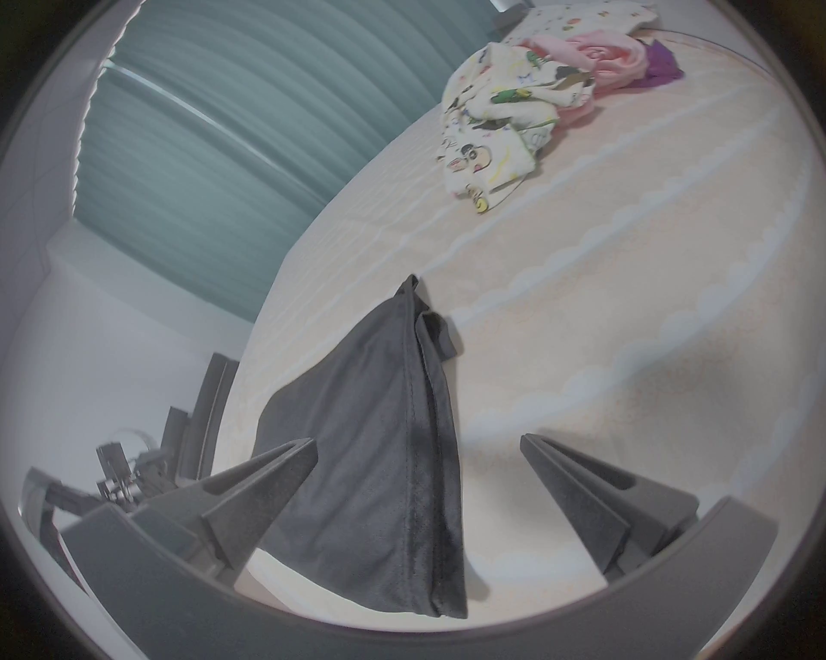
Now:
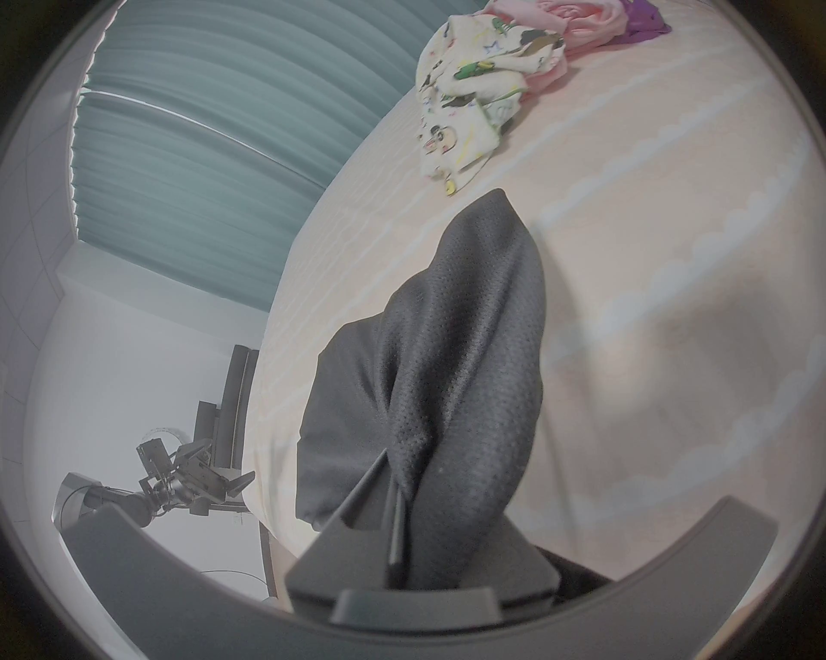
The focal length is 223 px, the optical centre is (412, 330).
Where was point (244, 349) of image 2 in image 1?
[222, 359]
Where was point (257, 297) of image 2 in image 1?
[243, 306]
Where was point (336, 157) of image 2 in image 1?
[339, 175]
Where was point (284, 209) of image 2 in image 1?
[282, 220]
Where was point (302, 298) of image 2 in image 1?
[295, 309]
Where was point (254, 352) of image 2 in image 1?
[234, 363]
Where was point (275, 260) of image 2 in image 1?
[265, 271]
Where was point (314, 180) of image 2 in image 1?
[315, 195]
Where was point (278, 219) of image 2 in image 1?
[275, 230]
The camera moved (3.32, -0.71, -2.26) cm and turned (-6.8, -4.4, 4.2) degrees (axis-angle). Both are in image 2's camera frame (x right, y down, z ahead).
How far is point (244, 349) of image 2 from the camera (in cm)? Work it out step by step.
In image 1: (222, 359)
Lens distortion: too large to triangulate
Depth by eye ~ 197.1 cm
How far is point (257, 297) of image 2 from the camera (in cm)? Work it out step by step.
In image 1: (243, 306)
Lens distortion: too large to triangulate
Depth by eye ~ 206.9 cm
